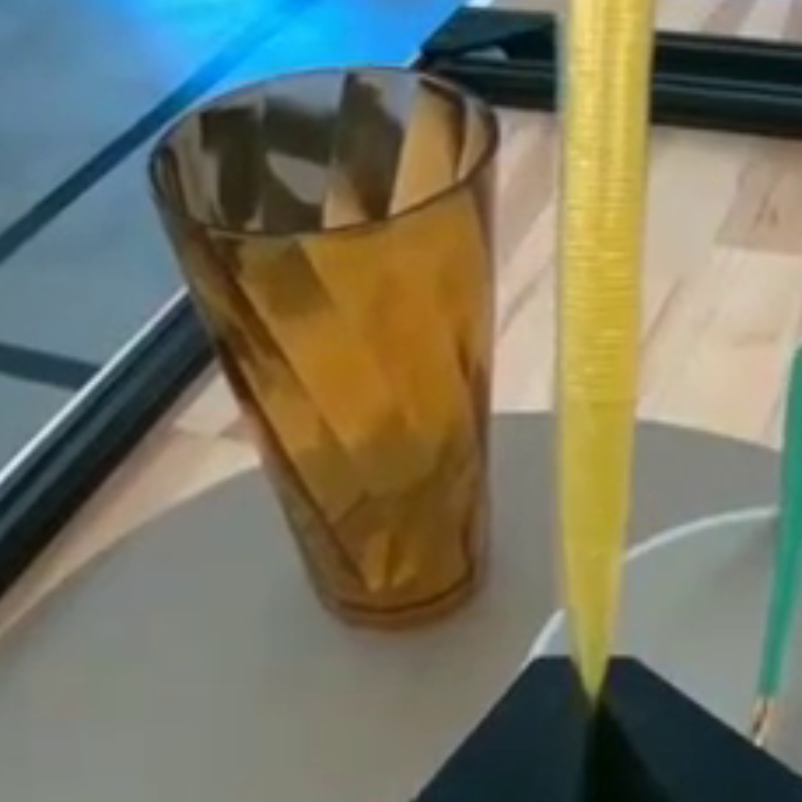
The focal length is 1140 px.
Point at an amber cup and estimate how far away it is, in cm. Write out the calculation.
Location: (327, 169)
Edges: (323, 71), (323, 600)
Apparent span = 600 - 71 = 529 px
True span ≈ 16.3 cm
Distance from the camera = focal length × true span / apparent span = 1140 × 16.3 / 529 = 35.1 cm
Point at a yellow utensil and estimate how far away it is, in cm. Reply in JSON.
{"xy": [600, 408], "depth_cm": 11.0}
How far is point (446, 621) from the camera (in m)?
0.381
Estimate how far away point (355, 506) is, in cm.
33.7
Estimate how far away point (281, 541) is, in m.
0.414
